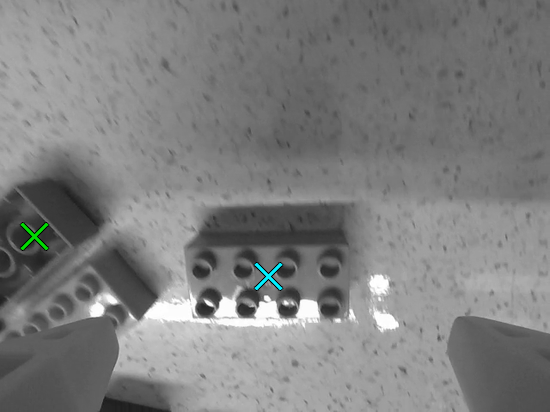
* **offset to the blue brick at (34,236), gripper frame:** 99 millimetres left, 3 millimetres up, 47 millimetres forward.
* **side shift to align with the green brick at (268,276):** 5 millimetres left.
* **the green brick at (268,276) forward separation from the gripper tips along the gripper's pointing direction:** 37 millimetres.
